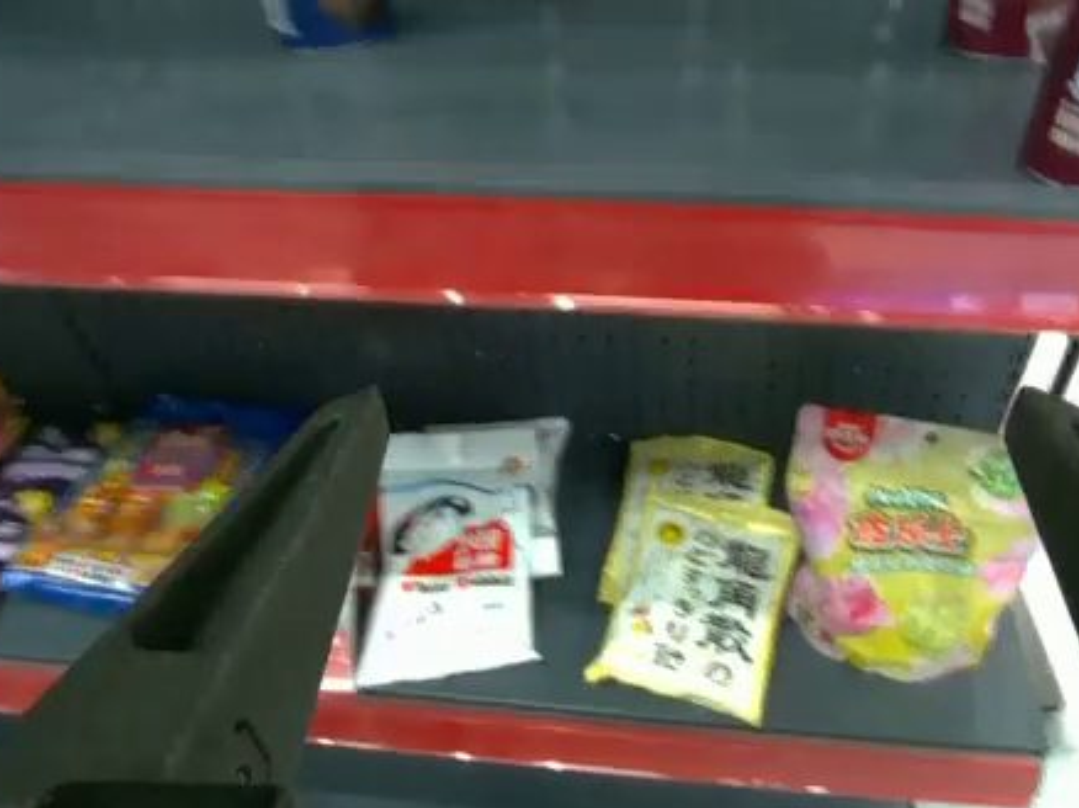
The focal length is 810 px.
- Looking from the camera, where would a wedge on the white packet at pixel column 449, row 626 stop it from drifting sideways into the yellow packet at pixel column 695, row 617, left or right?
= right
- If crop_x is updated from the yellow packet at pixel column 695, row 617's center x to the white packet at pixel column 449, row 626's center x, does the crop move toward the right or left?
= left
